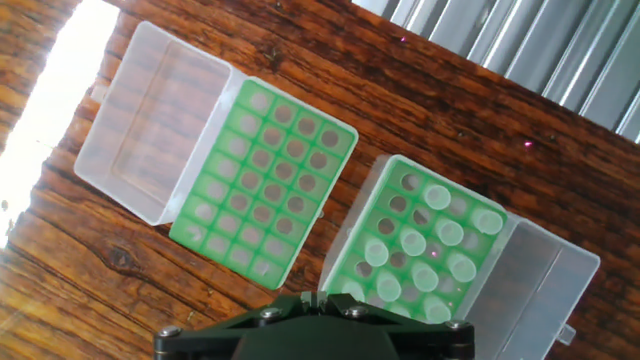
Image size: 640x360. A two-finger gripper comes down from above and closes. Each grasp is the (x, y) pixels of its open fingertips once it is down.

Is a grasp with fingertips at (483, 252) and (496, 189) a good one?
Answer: Yes

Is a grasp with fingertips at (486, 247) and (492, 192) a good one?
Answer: Yes

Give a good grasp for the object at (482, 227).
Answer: [[480, 244], [496, 197]]

